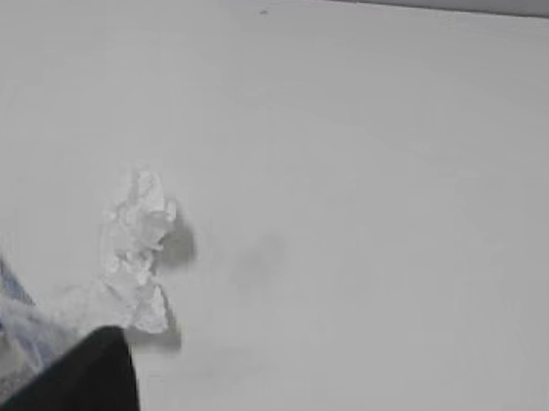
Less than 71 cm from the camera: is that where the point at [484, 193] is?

yes

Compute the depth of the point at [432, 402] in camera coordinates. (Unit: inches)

15.0

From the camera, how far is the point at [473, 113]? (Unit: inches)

19.6

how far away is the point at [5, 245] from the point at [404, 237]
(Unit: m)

0.230

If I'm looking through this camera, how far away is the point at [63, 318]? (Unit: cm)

42.3

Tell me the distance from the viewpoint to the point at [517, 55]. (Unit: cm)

52.7

